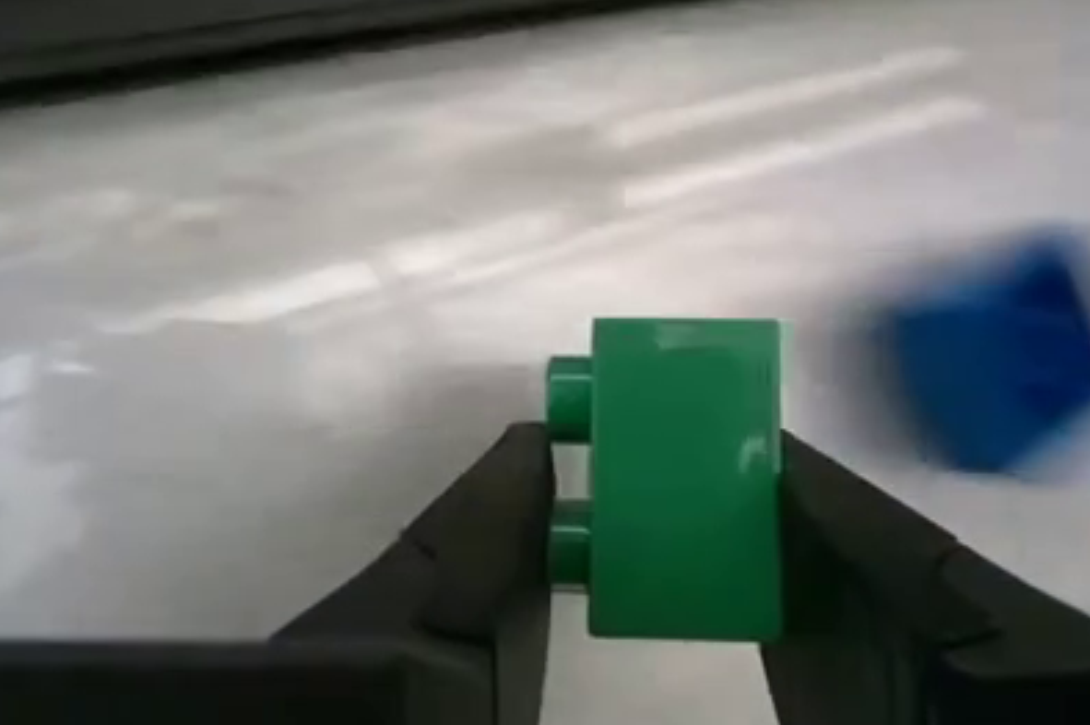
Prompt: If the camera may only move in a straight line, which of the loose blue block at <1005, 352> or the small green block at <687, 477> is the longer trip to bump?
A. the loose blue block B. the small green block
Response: A. the loose blue block

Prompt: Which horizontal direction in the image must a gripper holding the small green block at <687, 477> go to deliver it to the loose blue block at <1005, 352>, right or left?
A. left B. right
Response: B. right

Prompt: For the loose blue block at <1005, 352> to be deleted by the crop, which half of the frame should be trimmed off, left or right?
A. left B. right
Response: B. right

